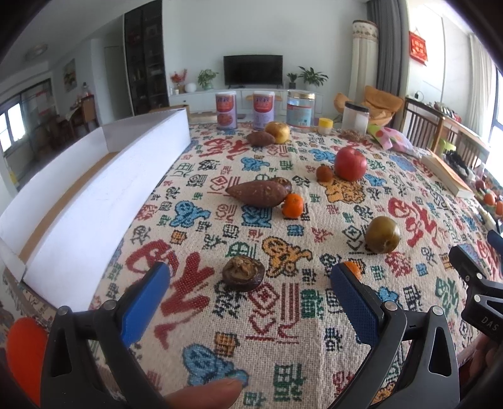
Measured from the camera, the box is 0.171 metres away.
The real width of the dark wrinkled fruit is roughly 0.039 metres.
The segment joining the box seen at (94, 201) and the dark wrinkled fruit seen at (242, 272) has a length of 0.184 metres.
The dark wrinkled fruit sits 0.173 metres from the camera.
